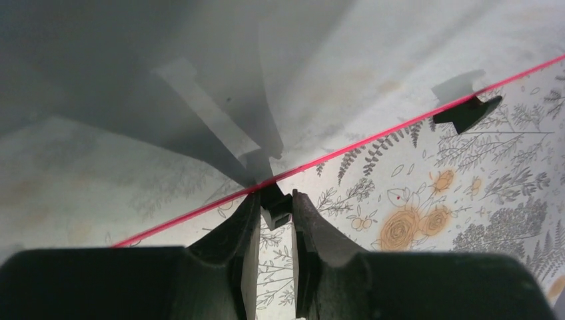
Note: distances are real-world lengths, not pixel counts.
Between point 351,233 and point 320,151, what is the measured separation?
76 mm

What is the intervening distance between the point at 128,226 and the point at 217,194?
50 millimetres

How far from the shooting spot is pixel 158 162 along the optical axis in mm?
150

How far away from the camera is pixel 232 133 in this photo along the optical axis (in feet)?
0.518

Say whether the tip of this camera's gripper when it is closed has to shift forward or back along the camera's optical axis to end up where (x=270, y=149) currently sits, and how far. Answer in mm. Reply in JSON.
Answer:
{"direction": "forward", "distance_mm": 19}

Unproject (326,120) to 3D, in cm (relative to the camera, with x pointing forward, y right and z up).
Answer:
(17.3, 2.6, 2.6)

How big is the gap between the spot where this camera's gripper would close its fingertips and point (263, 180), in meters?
0.027

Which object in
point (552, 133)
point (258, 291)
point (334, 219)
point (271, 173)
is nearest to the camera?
point (258, 291)

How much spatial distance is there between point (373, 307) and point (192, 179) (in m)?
0.143

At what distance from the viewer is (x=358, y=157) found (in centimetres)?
19.4

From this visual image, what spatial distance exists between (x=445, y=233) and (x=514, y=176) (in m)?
0.093

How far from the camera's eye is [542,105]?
0.838 feet

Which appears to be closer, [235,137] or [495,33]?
[235,137]

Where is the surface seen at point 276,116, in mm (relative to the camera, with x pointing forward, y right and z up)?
(163, -4, 27)

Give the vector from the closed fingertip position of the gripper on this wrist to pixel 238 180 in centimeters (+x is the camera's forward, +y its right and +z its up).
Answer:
(1.9, -2.4, 0.9)

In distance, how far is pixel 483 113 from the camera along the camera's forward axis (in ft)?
0.620

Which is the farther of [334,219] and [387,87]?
[334,219]

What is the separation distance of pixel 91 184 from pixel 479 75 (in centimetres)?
24.3

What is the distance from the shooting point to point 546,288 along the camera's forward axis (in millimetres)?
396

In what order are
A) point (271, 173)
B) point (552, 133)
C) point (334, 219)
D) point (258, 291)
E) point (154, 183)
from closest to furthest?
point (258, 291)
point (154, 183)
point (271, 173)
point (334, 219)
point (552, 133)

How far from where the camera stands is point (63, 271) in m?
0.032

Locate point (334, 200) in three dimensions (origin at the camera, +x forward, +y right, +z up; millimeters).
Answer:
(199, 35, -26)

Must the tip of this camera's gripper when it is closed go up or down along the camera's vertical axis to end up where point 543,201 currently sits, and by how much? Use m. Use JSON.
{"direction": "down", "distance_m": 0.024}

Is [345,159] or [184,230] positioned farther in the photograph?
[345,159]

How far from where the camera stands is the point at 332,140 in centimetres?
17.8

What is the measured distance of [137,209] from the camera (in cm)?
15.3

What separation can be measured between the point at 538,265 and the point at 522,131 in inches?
8.65
